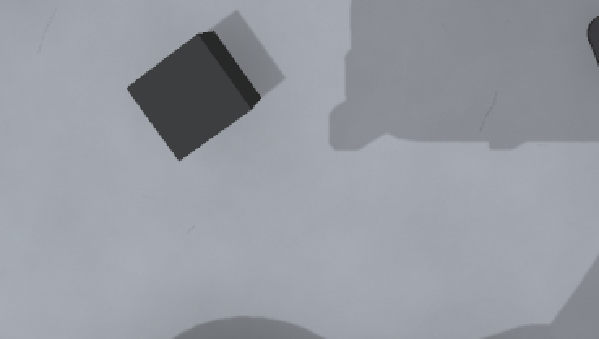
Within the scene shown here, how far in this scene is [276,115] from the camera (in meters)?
0.252

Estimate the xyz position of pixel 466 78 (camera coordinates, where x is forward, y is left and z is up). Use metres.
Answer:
(0.245, -0.064, 0.035)

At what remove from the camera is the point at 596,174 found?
0.251 m

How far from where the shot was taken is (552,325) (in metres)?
0.267

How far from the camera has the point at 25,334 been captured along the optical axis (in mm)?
281

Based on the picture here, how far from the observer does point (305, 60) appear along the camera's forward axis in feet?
0.808

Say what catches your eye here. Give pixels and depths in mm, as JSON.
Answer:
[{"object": "block", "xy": [193, 93], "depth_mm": 219}]

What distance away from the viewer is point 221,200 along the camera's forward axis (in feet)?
0.855

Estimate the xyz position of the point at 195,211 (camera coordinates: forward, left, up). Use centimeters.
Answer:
(26.2, 4.2, -1.7)

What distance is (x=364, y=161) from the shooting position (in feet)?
0.834

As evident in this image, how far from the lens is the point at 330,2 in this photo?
0.241m
